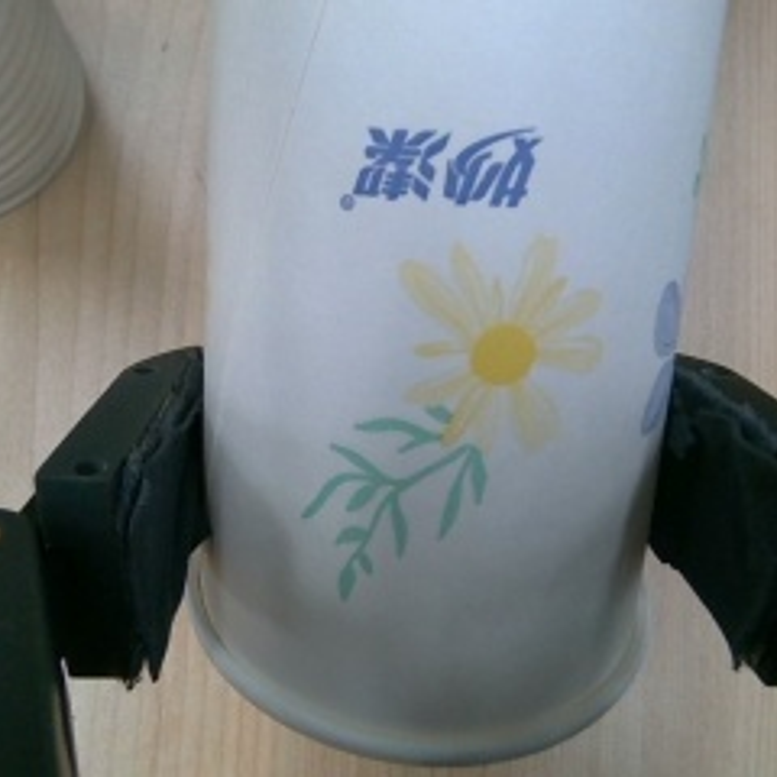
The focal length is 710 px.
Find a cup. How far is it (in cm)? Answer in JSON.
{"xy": [458, 144], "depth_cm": 6.5}
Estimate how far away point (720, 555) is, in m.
0.083
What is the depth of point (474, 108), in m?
0.064
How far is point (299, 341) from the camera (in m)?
0.074
